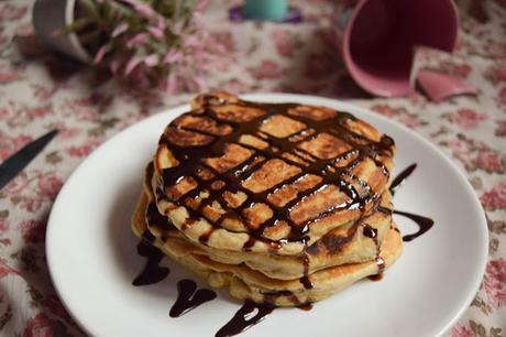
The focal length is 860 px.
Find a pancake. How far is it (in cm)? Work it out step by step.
Location: (264, 284)
Opposite edges: (134, 231), (387, 267)
Size in the image = √((387 - 134)² + (267 - 231)²) = 256 px
Physical size ≈ 13.4 cm
Depth = focal length · physical size / size in the image = 860 · 13.4 / 256 = 45.0 cm
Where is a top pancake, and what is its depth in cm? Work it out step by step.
Location: (266, 172)
Opposite edges: (154, 176), (392, 167)
Size in the image = √((392 - 154)² + (176 - 167)²) = 238 px
Physical size ≈ 12.9 cm
Depth = focal length · physical size / size in the image = 860 · 12.9 / 238 = 46.6 cm
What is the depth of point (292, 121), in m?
0.51
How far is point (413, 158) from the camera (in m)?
0.54
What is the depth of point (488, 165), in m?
0.58
